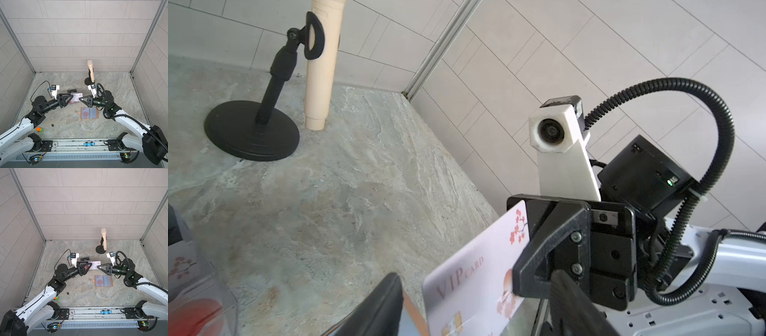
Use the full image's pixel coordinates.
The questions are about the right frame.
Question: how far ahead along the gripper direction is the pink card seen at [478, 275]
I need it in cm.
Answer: Close to 1.6 centimetres.

